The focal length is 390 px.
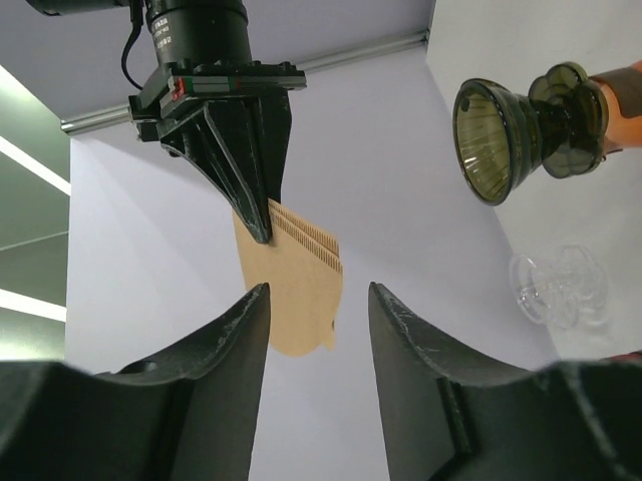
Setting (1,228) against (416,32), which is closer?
(416,32)

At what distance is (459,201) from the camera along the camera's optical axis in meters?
0.84

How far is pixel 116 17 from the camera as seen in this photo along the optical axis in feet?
2.49

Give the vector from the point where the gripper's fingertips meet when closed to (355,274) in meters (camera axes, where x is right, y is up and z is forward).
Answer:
(0.066, -0.044, 0.655)

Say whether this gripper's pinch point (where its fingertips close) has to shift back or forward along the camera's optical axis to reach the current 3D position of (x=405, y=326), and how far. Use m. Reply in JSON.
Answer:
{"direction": "back", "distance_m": 0.049}

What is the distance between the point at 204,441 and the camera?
0.221 feet

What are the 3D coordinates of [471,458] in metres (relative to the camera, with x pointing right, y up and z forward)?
(0.021, -0.031, 0.056)

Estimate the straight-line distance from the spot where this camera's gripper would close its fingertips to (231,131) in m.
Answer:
0.11

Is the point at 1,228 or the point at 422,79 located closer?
the point at 422,79

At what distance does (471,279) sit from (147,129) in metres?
0.68

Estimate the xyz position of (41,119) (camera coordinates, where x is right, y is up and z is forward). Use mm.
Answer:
(-907, 398, 1244)

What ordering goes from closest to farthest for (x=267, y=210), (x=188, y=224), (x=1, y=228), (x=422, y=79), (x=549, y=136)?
(x=267, y=210), (x=549, y=136), (x=188, y=224), (x=422, y=79), (x=1, y=228)

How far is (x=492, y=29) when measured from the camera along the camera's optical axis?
0.64 meters

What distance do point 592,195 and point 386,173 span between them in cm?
43.6

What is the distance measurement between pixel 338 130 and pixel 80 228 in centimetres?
63.2

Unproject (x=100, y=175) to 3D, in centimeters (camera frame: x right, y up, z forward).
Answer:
(-53.0, 16.1, 92.2)

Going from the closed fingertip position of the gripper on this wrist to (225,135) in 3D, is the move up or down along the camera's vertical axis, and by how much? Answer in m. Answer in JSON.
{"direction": "up", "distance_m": 0.074}

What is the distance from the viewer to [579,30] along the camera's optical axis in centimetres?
45.8

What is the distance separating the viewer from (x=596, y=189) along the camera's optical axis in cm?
49.8

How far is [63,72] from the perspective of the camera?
83.6 centimetres

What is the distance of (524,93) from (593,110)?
13.90 inches

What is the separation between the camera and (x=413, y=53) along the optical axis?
0.99 m

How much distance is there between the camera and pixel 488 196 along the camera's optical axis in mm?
350

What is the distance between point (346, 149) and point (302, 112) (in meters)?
0.15

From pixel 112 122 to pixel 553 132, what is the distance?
0.99 metres

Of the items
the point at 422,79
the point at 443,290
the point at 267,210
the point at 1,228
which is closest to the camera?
the point at 267,210

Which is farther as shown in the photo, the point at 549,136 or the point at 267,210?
the point at 549,136
